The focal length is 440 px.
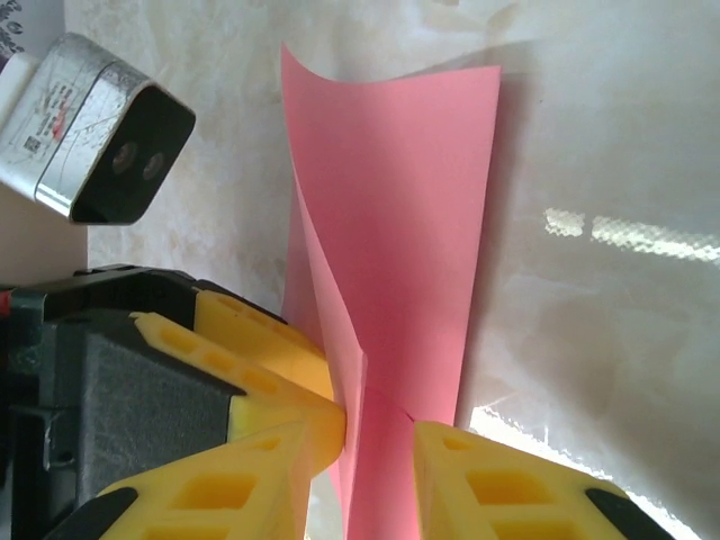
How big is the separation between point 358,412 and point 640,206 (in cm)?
9.0

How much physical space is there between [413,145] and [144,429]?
101mm

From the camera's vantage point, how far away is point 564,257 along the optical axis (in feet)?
0.32

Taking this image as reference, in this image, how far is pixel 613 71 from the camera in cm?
8.8

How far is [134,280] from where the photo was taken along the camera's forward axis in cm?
15.0

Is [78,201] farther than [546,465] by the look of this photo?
Yes

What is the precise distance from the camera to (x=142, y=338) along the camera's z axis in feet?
0.35

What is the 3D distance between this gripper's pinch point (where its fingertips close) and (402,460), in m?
0.05

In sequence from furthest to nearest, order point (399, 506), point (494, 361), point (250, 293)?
point (250, 293) > point (399, 506) > point (494, 361)

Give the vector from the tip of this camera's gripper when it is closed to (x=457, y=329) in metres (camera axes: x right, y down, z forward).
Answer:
(0.026, -0.021, 0.027)

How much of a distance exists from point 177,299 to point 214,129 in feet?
0.35

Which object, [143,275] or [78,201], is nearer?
[78,201]

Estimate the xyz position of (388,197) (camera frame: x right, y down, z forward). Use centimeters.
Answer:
(0.9, -2.4, 13.7)

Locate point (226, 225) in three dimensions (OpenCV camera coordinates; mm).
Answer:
(-67, -25, 222)

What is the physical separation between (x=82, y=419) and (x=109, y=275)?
58mm

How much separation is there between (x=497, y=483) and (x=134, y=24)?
36.6 cm

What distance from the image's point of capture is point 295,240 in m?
0.18

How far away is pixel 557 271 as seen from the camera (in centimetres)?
10.0

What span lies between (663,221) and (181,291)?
0.14 m

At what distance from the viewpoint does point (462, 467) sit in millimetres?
69

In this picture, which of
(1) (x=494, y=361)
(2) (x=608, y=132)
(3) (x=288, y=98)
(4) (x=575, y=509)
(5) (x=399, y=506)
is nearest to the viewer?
(4) (x=575, y=509)

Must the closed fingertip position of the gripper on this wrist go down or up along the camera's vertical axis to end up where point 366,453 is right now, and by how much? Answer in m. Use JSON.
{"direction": "down", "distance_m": 0.025}

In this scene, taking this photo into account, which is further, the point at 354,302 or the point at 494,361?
the point at 354,302

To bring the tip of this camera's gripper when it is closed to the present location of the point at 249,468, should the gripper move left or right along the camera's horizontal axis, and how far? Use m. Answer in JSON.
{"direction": "left", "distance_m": 0.018}

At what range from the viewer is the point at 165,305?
0.514 feet

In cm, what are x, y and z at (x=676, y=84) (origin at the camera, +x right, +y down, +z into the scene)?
(5.8, -3.5, 8.1)

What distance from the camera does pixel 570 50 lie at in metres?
0.09
